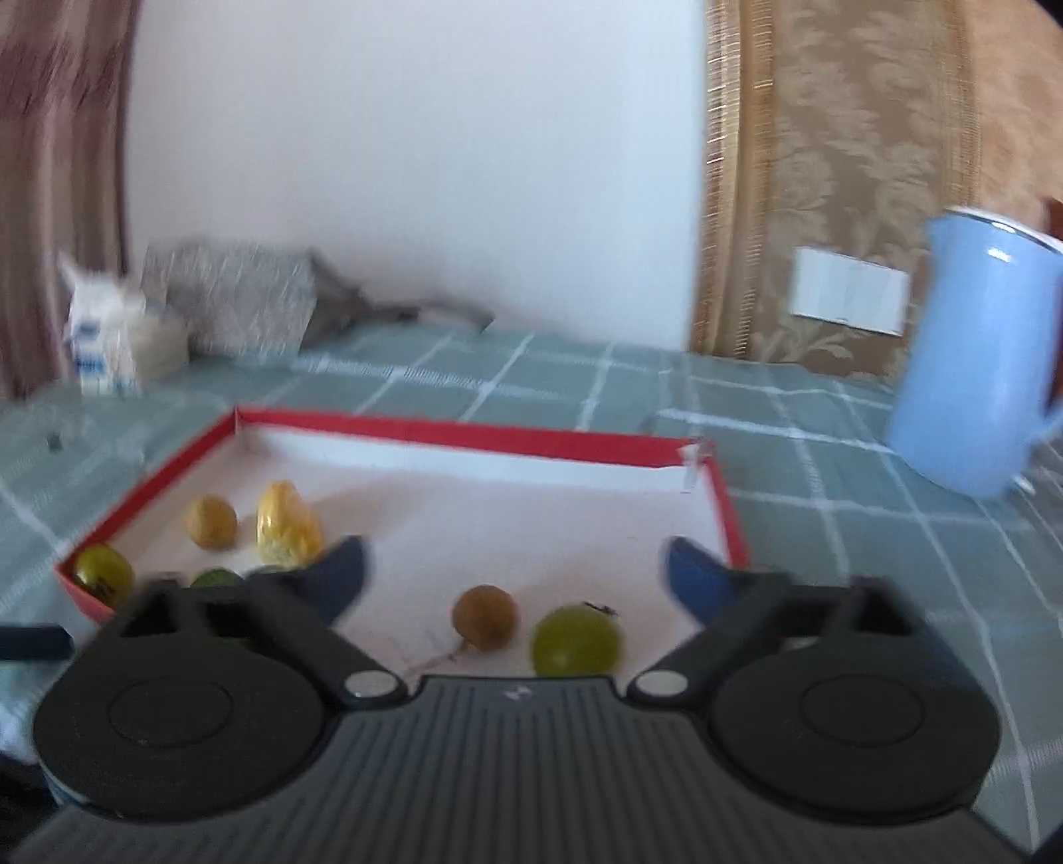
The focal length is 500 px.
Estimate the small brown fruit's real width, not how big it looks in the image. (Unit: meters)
0.028
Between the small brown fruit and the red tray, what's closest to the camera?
small brown fruit
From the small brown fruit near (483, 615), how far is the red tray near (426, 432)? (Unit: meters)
0.144
